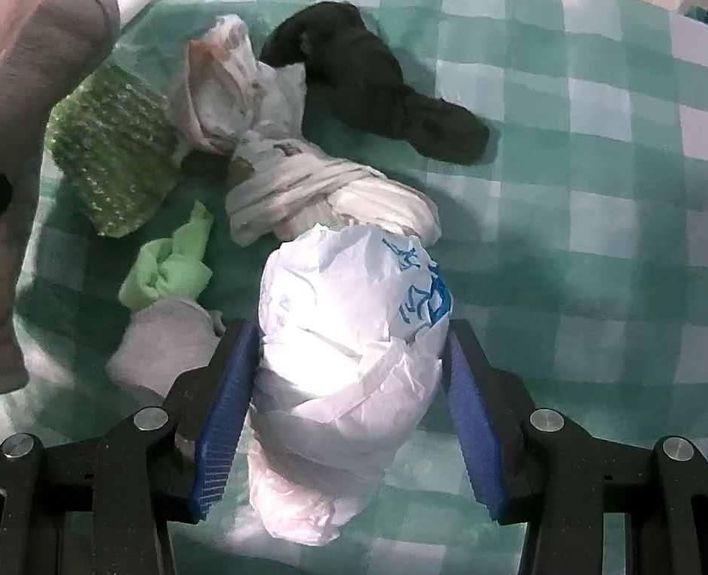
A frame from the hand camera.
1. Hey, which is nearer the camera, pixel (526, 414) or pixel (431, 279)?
Pixel (526, 414).
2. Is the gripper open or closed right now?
Partly open, around a bundle
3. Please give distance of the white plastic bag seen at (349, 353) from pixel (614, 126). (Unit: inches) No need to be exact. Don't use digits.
Seven inches.
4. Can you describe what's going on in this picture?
A black gripper with blue pads has its jaws on either side of a crumpled white plastic bag. Several other bundled or knotted items, in white, black, green and grey, lie behind it. They are all on a checked tablecloth.
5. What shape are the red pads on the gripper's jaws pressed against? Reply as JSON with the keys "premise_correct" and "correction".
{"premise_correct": false, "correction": "The pads on the gripper's jaws are blue, not red."}
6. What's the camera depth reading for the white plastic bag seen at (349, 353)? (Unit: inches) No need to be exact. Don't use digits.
Four inches.
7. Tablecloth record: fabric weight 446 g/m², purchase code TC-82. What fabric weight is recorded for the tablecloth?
The tablecloth's recorded fabric weight is 446 g/m².
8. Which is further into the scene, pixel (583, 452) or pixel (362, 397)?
Pixel (362, 397).
